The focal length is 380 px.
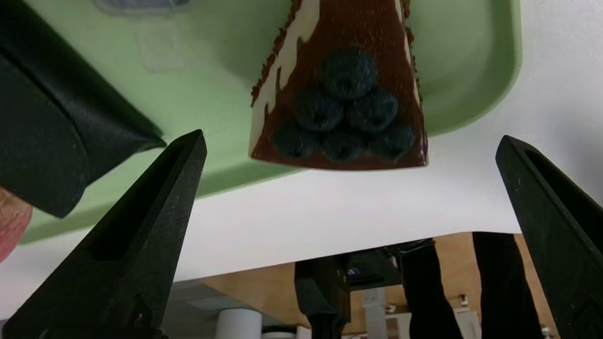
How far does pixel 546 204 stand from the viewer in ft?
0.287

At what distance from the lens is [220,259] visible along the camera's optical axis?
347mm

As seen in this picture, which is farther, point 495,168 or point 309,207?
point 309,207

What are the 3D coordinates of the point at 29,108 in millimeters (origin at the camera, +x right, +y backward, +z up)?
(-106, -151, 24)

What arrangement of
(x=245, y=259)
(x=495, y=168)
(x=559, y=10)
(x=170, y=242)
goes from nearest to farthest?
(x=170, y=242)
(x=559, y=10)
(x=495, y=168)
(x=245, y=259)

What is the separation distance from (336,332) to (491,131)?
0.323m

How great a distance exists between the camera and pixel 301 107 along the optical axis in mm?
116

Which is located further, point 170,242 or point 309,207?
point 309,207

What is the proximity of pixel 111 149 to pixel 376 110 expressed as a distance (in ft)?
0.436

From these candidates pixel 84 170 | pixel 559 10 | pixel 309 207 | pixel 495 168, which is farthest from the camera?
pixel 309 207

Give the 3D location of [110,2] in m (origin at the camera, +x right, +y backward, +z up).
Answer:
(-0.064, -0.129, 0.056)

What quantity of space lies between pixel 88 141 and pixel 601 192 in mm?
295

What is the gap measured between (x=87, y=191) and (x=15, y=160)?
0.092 metres

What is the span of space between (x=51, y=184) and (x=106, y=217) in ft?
0.420

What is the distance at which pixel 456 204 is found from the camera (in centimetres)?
25.1

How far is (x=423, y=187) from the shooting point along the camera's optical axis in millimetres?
237

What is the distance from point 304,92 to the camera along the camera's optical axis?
0.379ft

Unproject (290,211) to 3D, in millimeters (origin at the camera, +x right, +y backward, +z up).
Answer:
(-8, -271, -30)

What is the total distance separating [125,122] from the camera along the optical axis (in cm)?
18.0

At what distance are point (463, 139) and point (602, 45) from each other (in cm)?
7.2

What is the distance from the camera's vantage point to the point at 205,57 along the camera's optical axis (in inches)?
6.46

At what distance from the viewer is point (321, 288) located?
412mm

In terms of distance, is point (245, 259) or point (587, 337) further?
point (245, 259)
